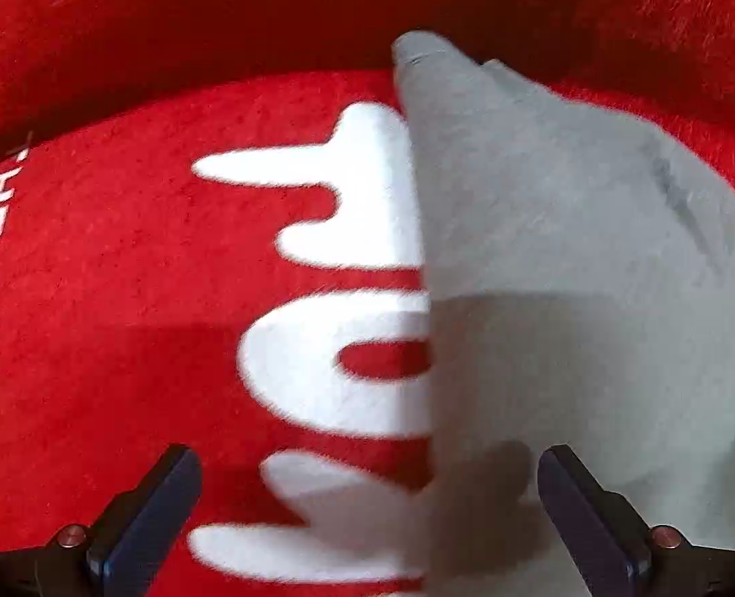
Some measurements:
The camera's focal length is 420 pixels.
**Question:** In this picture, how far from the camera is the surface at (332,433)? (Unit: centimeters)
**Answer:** 17.1 cm

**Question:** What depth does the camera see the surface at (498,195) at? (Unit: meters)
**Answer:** 0.157 m

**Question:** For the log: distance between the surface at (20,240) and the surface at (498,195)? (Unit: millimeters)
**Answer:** 271 mm

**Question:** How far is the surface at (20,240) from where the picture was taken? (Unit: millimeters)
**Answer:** 194 mm

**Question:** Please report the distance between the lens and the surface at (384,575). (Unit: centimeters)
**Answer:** 15.6 cm

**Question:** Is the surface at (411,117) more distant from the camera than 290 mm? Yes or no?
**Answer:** no

